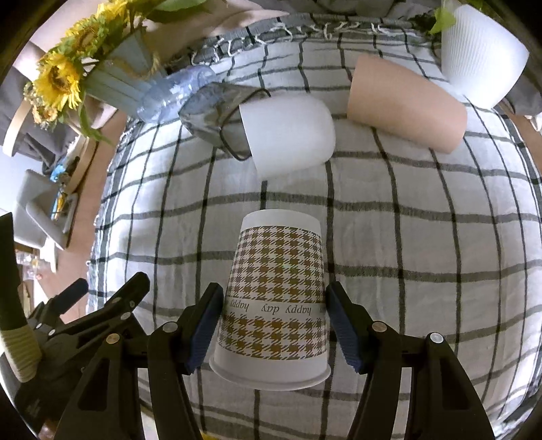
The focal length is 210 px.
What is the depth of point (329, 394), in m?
0.12
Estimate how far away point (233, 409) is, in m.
0.14
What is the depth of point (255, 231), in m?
0.11
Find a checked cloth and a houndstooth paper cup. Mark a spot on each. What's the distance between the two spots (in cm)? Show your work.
Checked cloth: pixel (407, 237), depth: about 14.2 cm
Houndstooth paper cup: pixel (276, 298), depth: about 9.4 cm
Offset across the image: about 10.8 cm
Depth offset = 14.2 - 9.4 = 4.8 cm
Total distance = sqrt(offset across the image^2 + depth offset^2) = sqrt(10.8^2 + 4.8^2) = 11.8 cm
